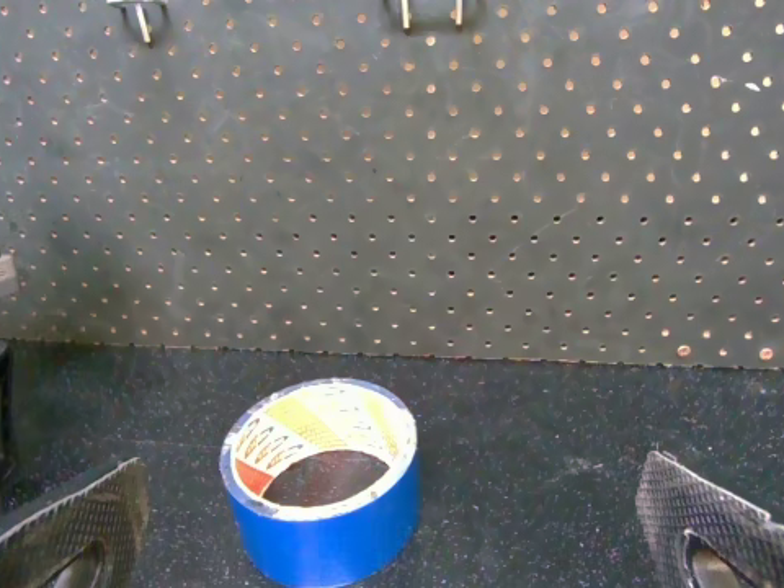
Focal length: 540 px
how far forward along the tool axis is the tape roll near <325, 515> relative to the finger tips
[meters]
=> 0.080
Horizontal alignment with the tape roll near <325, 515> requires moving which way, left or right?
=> left
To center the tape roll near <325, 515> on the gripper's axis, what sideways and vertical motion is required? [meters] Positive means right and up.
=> [-0.030, -0.112]
